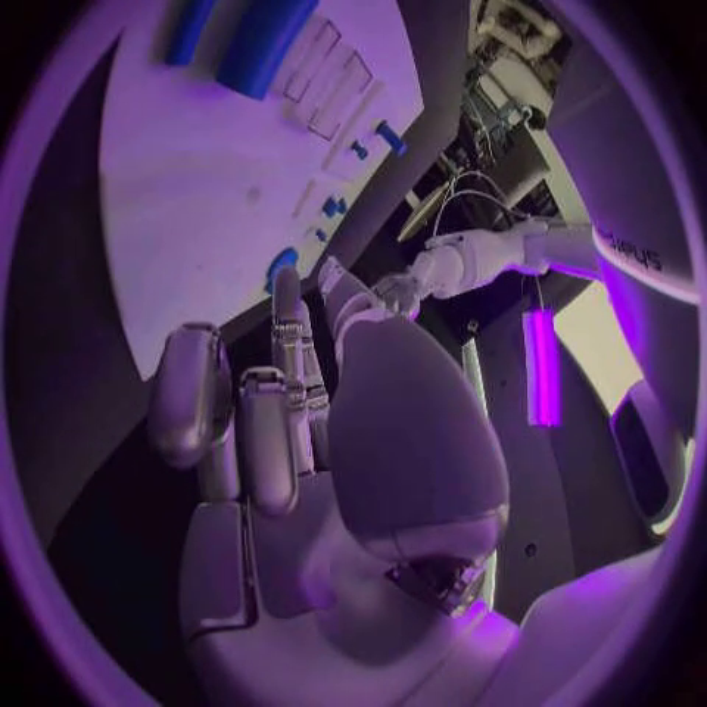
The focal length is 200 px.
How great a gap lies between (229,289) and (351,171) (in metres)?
0.23

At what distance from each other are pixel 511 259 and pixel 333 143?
18.70 inches

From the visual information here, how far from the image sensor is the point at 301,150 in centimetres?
15.9

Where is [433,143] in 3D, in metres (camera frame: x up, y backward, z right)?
(0.446, -0.392, 0.227)

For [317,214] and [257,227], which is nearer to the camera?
[257,227]

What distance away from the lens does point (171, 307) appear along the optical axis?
6.42 inches

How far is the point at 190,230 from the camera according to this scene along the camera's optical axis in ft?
0.41

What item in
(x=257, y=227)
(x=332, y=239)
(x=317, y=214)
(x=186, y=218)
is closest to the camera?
(x=186, y=218)

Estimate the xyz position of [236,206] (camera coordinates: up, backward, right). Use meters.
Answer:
(0.110, -0.153, -0.107)

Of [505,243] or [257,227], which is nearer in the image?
[257,227]

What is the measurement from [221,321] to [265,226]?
154 mm

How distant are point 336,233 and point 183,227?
359 mm

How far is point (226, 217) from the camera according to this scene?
0.15m

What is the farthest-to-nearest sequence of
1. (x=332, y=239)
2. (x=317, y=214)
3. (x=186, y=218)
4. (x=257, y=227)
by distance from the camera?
(x=332, y=239) → (x=317, y=214) → (x=257, y=227) → (x=186, y=218)

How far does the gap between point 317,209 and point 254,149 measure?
164mm

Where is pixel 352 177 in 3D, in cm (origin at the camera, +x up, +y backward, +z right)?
(22.4, -27.4, 0.6)

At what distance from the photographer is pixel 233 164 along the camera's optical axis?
11.5 cm

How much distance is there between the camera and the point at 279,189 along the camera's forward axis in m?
0.18

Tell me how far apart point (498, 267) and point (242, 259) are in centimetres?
51.7

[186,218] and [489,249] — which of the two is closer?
[186,218]

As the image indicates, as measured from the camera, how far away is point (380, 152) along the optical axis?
26.7 cm

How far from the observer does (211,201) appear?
4.86 inches

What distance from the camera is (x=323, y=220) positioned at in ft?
1.04
